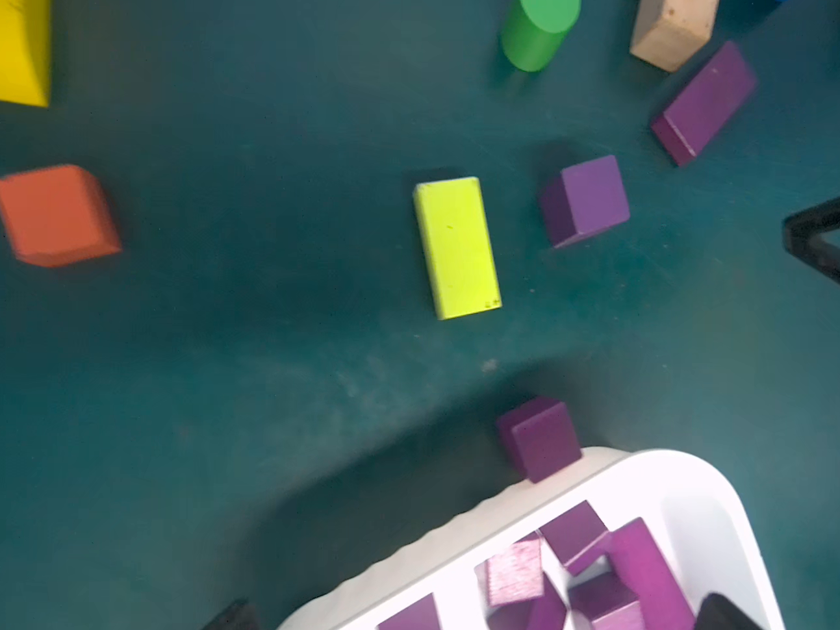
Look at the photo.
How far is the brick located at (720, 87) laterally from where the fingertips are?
Right 13.3 cm.
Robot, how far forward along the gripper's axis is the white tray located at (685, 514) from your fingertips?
About 10.6 cm.
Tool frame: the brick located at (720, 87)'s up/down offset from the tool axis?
Up 10.4 cm.
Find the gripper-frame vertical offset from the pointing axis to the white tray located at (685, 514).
Down 8.2 cm.
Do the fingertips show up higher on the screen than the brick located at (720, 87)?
No.
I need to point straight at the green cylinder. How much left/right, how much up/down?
Right 3.0 cm; up 12.8 cm.
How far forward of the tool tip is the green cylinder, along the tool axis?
About 17.7 cm.
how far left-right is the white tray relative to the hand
Right 10.9 cm.
